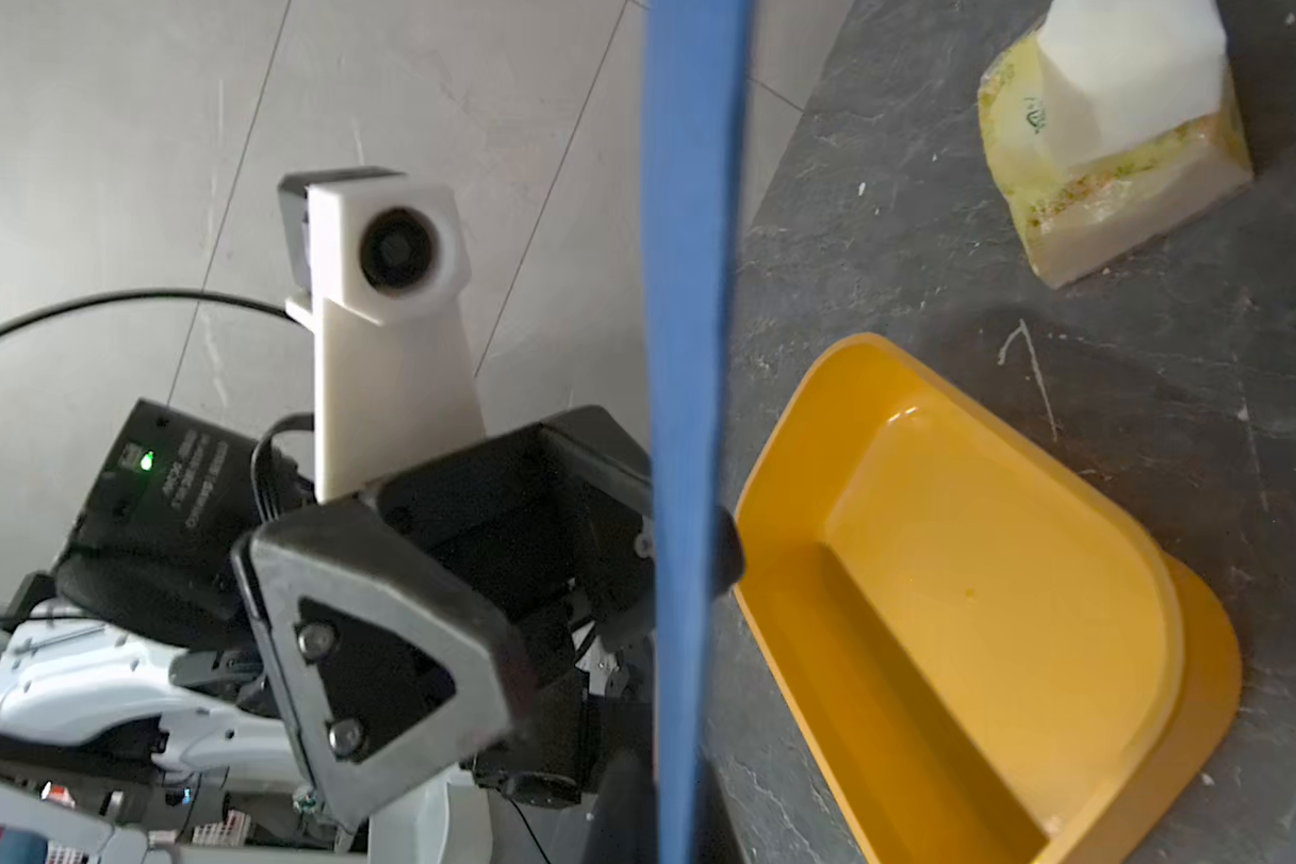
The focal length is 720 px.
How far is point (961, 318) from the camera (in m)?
0.43
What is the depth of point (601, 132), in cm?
70.0
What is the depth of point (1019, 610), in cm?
33.5
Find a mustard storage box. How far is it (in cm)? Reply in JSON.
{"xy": [962, 622], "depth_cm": 36.1}
